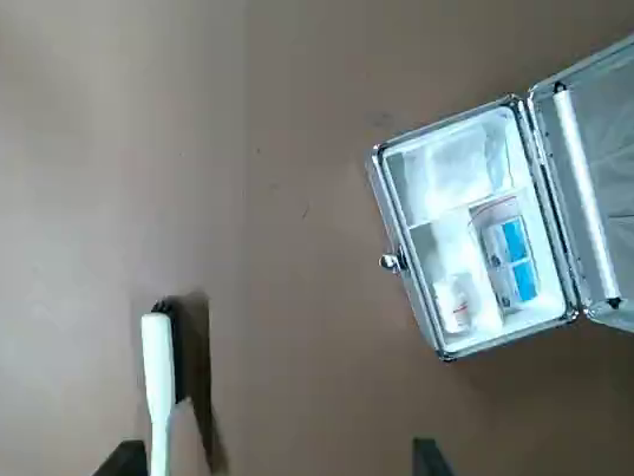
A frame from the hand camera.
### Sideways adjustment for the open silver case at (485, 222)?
right by 20cm

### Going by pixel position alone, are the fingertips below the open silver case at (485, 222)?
yes

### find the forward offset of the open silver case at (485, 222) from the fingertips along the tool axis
~36cm

